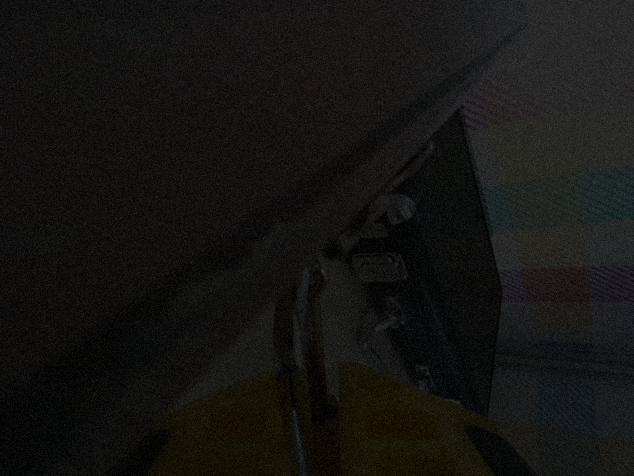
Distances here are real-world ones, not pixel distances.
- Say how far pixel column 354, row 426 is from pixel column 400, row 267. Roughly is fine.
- About 9 inches
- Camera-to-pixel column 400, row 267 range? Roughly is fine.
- About 11 inches
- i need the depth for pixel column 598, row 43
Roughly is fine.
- About 14 inches
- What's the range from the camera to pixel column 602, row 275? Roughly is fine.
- About 22 inches
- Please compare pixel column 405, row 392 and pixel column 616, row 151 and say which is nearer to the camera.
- Pixel column 405, row 392
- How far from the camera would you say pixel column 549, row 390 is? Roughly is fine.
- About 28 inches
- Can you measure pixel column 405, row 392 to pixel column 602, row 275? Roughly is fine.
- About 25 inches
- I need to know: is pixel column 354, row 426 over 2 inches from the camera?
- Yes
